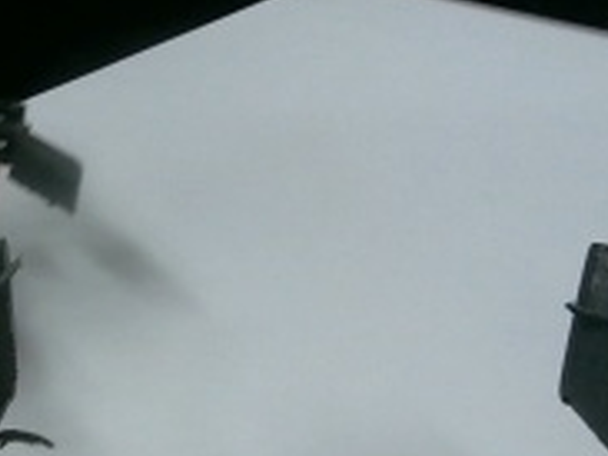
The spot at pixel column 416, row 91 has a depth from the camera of 20 inches.
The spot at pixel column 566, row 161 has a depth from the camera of 16 inches.
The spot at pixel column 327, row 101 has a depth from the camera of 20 inches.
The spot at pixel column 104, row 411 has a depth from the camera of 12 inches.
